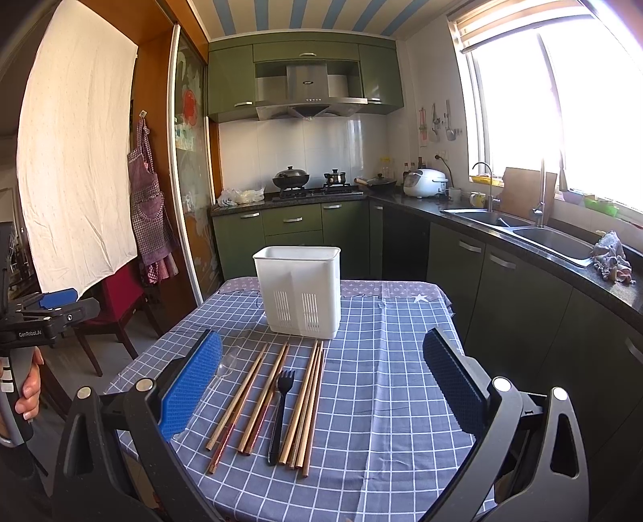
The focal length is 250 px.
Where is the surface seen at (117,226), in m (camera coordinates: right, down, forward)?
(-1.046, -0.199, 0.960)

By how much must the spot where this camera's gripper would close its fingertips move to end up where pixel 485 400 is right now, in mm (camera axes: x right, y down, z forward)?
(52, 7, -72)

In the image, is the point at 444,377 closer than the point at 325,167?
Yes

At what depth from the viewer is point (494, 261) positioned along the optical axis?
27.92 inches

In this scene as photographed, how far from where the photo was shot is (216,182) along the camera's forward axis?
6.619 feet

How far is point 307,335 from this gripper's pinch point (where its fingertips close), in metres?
0.331

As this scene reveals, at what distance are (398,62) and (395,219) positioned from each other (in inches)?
64.97

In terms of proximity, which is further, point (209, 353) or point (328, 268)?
point (328, 268)

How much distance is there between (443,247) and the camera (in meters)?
1.046

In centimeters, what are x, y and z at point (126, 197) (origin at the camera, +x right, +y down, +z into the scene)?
(-109.3, -38.4, 104.9)

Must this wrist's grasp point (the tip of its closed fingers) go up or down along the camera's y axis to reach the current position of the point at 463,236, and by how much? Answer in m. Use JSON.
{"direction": "up", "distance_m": 0.154}

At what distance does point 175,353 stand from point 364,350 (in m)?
0.361

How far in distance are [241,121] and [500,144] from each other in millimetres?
2196

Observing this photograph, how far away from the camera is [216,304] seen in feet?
1.922

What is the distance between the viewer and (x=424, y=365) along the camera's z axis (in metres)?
0.347

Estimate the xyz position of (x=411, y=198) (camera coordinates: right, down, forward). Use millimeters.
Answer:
(661, -480, 1647)

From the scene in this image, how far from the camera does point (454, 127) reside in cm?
140.9

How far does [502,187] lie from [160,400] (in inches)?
63.22

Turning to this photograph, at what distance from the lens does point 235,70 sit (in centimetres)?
152.0

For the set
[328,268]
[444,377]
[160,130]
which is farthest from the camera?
[160,130]

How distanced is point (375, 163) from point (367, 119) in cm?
48.7

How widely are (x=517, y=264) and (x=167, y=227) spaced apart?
1.665 m

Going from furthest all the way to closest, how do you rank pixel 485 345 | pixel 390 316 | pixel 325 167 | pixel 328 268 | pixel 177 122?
pixel 325 167 → pixel 177 122 → pixel 485 345 → pixel 390 316 → pixel 328 268

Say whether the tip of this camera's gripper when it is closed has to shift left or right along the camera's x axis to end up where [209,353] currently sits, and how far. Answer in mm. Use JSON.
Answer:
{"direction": "left", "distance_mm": 49}

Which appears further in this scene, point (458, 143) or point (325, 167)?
point (325, 167)

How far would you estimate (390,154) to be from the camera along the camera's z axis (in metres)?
2.287

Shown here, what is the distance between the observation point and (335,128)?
2.188 metres
